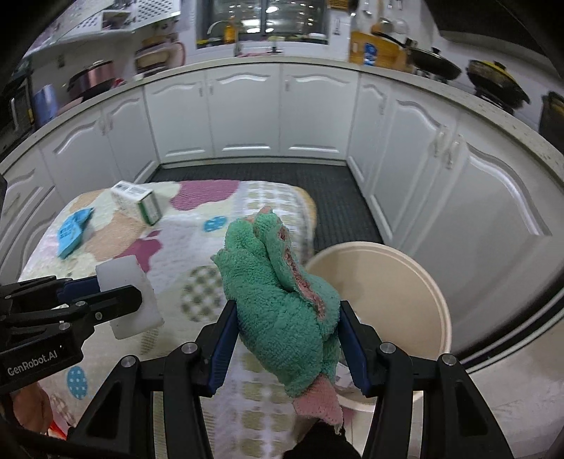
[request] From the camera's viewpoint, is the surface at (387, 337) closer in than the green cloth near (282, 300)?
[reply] no
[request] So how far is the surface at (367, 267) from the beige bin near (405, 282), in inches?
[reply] Estimated: 3.1 inches.
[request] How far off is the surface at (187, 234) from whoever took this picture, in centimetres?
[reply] 27.1 centimetres from the camera.
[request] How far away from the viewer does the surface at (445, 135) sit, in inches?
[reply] Approximately 16.8 inches.
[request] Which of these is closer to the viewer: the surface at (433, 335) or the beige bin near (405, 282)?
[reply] The surface at (433, 335) is the nearer one.
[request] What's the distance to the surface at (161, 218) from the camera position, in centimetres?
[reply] The depth is 29.4 centimetres.
